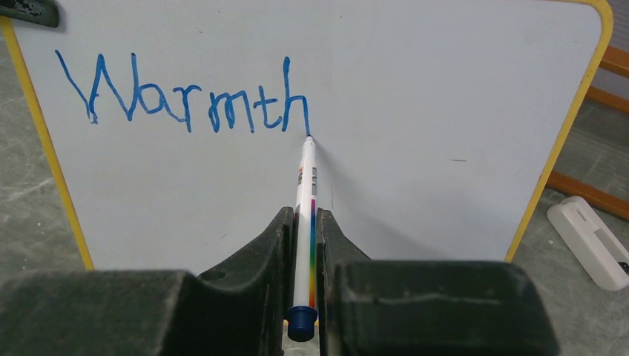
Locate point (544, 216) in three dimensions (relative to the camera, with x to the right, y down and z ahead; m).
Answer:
(0.275, 0.048, 0.392)

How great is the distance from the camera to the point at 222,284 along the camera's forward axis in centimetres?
6.9

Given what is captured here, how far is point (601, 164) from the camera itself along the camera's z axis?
1.409 ft

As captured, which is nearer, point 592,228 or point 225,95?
point 225,95

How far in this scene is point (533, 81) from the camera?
0.647 feet

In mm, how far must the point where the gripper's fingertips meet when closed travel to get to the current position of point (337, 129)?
80

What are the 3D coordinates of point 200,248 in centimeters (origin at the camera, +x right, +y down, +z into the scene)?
(-9.3, 5.6, 25.0)

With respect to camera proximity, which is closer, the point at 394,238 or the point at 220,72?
the point at 220,72

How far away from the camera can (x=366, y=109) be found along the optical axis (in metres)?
0.204

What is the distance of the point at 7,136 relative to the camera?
1.217 ft

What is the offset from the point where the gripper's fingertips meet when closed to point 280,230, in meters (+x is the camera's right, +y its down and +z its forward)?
(-0.008, 0.000, -0.034)

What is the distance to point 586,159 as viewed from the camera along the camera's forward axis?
430 millimetres

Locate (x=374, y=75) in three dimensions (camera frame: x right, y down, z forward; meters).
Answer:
(0.033, -0.061, 0.195)

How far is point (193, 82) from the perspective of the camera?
19.3 centimetres

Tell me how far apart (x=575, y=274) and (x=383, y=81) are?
35.1 cm

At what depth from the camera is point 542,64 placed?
192mm

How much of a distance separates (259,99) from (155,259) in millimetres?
157

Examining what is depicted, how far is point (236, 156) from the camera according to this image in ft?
0.710

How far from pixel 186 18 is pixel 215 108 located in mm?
52

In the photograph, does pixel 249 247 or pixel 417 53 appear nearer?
pixel 249 247

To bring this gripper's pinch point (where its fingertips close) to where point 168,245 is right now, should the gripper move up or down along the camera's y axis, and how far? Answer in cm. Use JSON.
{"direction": "down", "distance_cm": 3.5}

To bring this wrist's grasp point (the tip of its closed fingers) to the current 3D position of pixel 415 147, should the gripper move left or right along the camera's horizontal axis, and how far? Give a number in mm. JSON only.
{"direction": "right", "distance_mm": 70}

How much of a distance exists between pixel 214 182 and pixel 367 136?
0.110 metres

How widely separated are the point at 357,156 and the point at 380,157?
1.6cm

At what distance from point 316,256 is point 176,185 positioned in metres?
0.147

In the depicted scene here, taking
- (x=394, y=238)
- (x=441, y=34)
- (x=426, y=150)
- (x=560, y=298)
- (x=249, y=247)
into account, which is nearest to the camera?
(x=249, y=247)

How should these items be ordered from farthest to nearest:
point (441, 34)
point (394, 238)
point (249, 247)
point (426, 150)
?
point (394, 238), point (426, 150), point (441, 34), point (249, 247)
